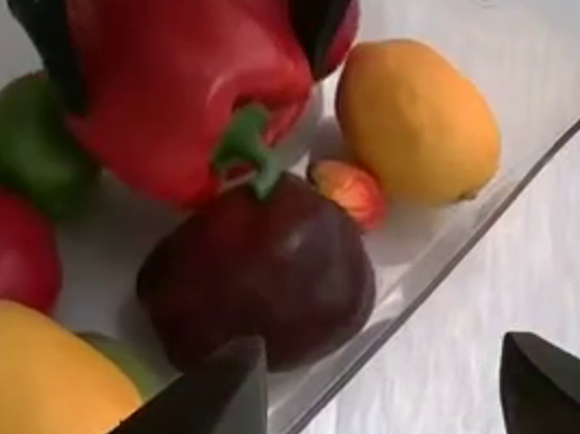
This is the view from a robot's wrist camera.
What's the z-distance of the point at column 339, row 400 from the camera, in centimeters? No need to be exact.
26 cm
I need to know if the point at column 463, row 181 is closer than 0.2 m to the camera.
No
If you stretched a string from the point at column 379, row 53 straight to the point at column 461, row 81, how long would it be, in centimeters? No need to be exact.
3 cm
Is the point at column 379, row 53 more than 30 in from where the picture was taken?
No
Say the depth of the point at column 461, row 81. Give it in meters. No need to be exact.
0.27 m
